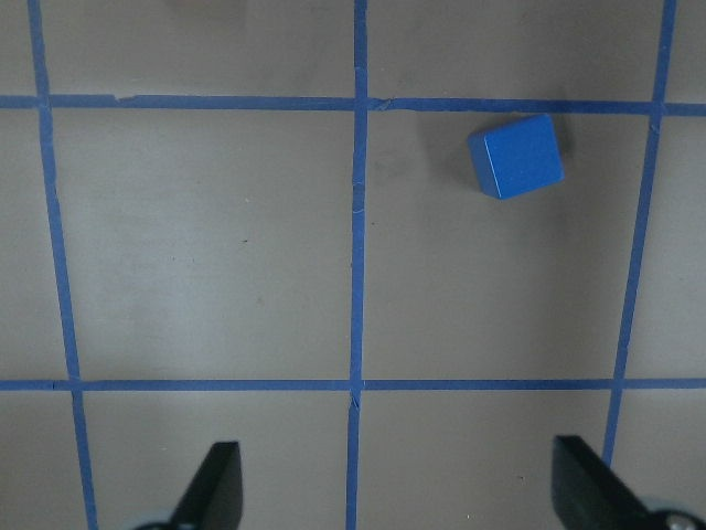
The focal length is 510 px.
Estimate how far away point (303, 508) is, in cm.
48.7
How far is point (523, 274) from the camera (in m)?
0.439
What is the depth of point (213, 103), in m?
0.399
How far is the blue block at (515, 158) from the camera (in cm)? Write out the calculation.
Real size ≈ 6.3 cm
Opposite edges: (475, 170), (557, 146)
Apparent size = √((557 - 475)² + (170 - 146)²) = 85 px
Depth = focal length · real size / apparent size = 510 · 6.3 / 85 = 37.8 cm
